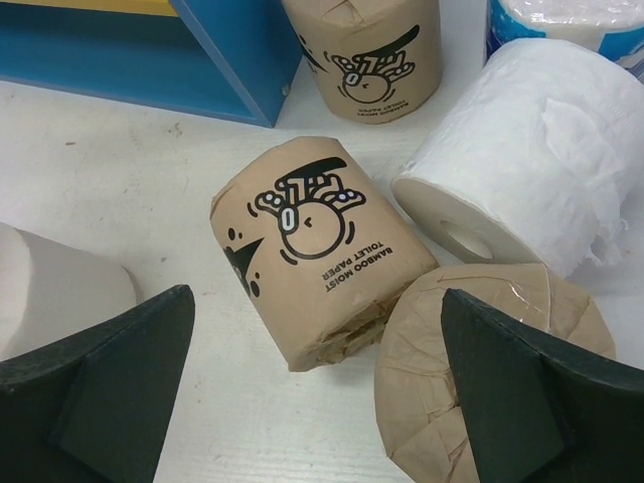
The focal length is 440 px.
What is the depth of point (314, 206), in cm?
24.0
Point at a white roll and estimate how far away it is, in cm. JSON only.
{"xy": [513, 183], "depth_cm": 20.6}
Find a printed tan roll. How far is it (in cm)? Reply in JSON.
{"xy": [326, 254], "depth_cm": 22.9}
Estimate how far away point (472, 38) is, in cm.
35.7
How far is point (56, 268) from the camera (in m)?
0.286
